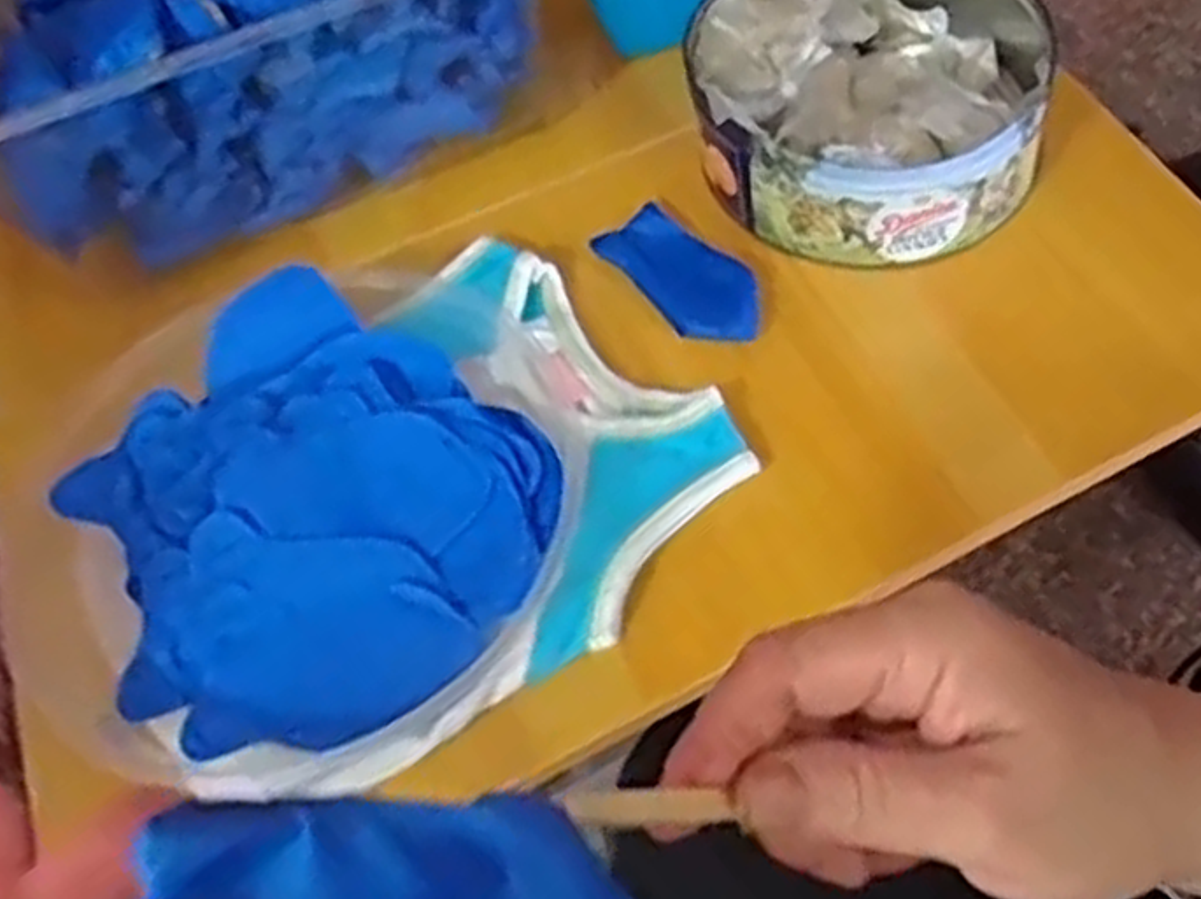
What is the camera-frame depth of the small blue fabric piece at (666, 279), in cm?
62.5
